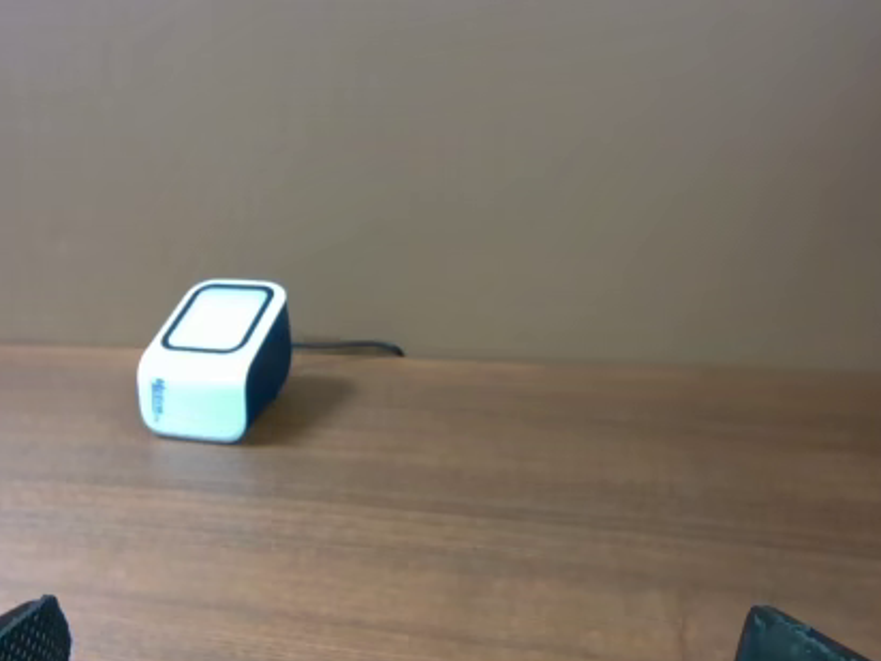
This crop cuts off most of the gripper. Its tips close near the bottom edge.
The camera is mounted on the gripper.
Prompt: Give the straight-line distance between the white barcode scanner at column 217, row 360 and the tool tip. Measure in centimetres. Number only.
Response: 42.8

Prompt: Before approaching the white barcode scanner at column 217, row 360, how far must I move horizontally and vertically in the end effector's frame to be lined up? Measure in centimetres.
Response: 13.6 left, then 12.1 down

